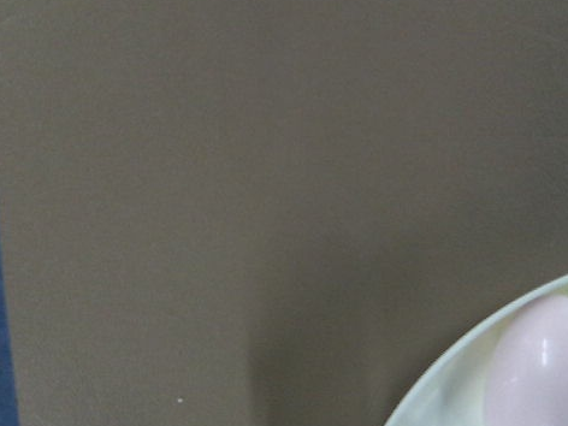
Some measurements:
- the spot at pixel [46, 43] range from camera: 0.155 metres.
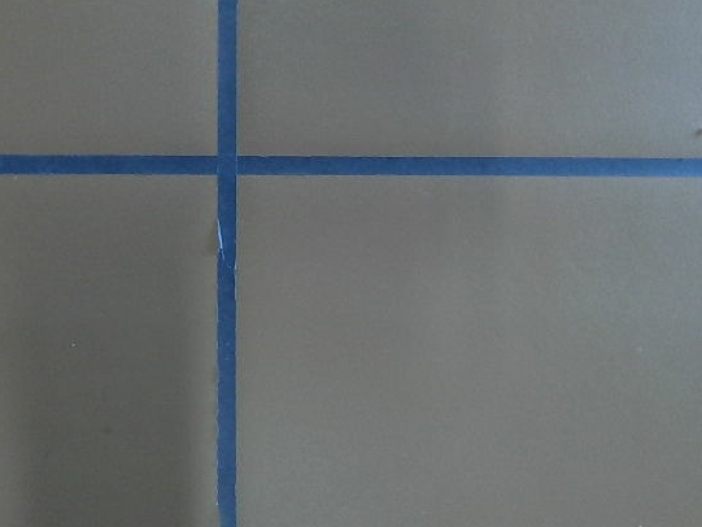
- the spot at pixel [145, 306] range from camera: 0.308 metres.
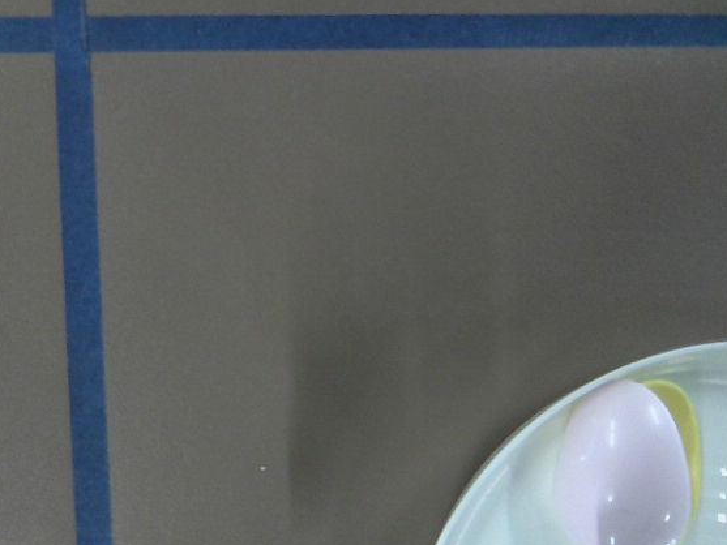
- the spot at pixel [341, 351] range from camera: 0.178 metres.
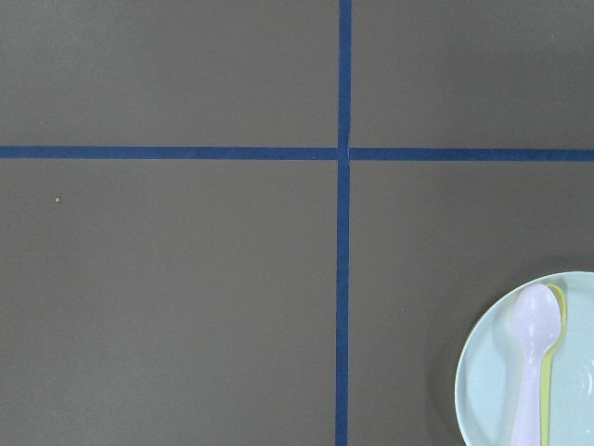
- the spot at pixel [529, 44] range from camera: 0.341 metres.
